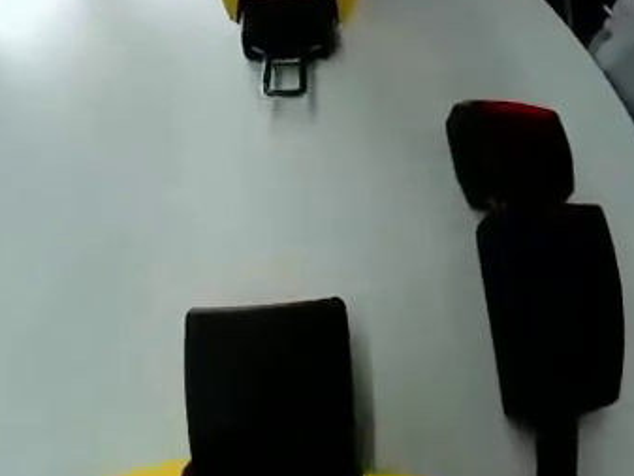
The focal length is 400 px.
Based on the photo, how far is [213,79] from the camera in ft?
0.668

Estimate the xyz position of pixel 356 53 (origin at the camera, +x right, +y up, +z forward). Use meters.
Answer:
(0.024, 0.105, 0.209)

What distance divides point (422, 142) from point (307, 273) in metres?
0.085

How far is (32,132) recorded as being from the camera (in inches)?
7.80

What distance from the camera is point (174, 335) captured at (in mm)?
144

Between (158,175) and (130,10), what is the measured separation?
7.10 inches

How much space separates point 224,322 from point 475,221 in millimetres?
114

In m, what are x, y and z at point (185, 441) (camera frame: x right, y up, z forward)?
(-0.047, -0.074, 0.126)

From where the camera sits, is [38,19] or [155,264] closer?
[155,264]

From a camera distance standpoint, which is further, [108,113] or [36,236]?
[108,113]

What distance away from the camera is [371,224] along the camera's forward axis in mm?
163

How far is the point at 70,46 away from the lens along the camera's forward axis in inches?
9.33

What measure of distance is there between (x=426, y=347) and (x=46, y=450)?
0.164 metres

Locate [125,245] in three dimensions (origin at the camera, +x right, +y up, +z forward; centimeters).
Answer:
(-8.4, -0.2, 16.1)

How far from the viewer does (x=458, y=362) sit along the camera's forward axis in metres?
0.138

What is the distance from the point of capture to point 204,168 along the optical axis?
17.7cm

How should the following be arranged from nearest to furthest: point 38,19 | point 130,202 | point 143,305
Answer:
point 143,305 → point 130,202 → point 38,19

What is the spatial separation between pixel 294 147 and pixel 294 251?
0.052 metres

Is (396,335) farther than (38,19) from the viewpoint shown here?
No

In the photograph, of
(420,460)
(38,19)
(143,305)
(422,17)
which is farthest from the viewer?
(38,19)

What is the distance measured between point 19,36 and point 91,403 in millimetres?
345

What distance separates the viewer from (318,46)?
0.200 metres

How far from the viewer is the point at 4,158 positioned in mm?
191
